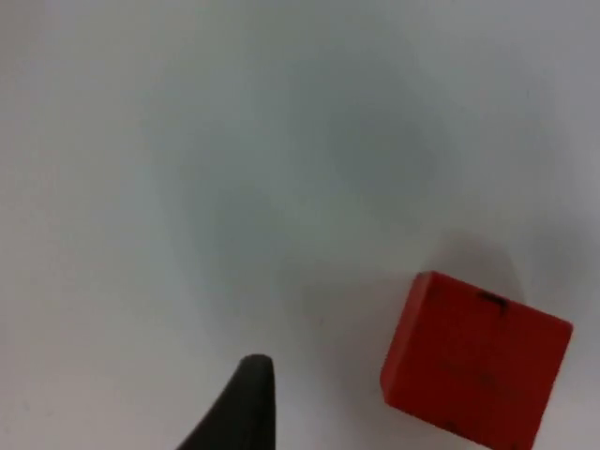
- The spot at pixel 99,369 further away than the spot at pixel 474,419? Write 1 for yes and 0 for no.
- 1
- What's the depth of the red cube-shaped block seen at 473,362 in this frame?
- 199 mm
- At what distance from the camera does the spot at pixel 264,261 appear?
- 260 mm
- Guess how far the spot at pixel 275,25 is from the lens.
- 271 mm
- How far from the spot at pixel 580,286 is the red cube-shaped block seen at 473,362?
- 76 mm
- Based on this photo, what's the distance between the spot at pixel 275,25 and the spot at pixel 450,355?
- 171 mm
